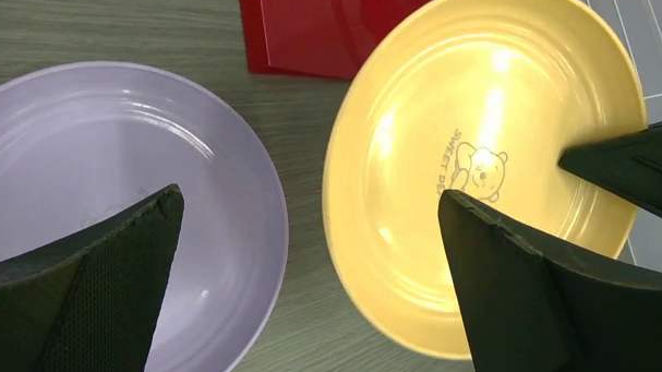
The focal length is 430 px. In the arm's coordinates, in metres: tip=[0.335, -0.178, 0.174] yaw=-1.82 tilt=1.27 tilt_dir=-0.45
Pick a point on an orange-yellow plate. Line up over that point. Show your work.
Orange-yellow plate: pixel (505, 73)
Spot straight below the gripper: (183, 239)
Offset right in the image ≈ 0.121 m
Offset up in the image ≈ 0.080 m
Image right, in the arm's axes = (cos(yaw), sin(yaw)) = (cos(-1.82), sin(-1.82)) = (-0.247, -0.969)
Image up, in the arm's axes = (-sin(yaw), cos(yaw)) = (0.969, -0.247)
Move = offset right * image right + offset up * image up = 0.121 * (-0.247, -0.969) + 0.080 * (0.969, -0.247) = (0.048, -0.137) m
New position = tip + move = (0.335, -0.178) + (0.048, -0.137) = (0.383, -0.315) m
Distance to move = sqrt(0.048^2 + (-0.137)^2) = 0.145 m
Lined up before moving (within 0.02 m)? 0.145 >= 0.02, so no
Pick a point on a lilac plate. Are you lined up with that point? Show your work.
Lilac plate: pixel (76, 141)
Spot straight below the gripper: (183, 239)
Offset right in the image ≈ -0.069 m
Offset up in the image ≈ 0.049 m
Image right, in the arm's axes = (cos(yaw), sin(yaw)) = (cos(-1.82), sin(-1.82)) = (-0.247, -0.969)
Image up, in the arm's axes = (-sin(yaw), cos(yaw)) = (0.969, -0.247)
Move = offset right * image right + offset up * image up = -0.069 * (-0.247, -0.969) + 0.049 * (0.969, -0.247) = (0.065, 0.055) m
New position = tip + move = (0.335, -0.178) + (0.065, 0.055) = (0.400, -0.123) m
Distance to move = sqrt(0.065^2 + 0.055^2) = 0.085 m
Lined up (within 0.02 m)? 0.085 >= 0.02, so no
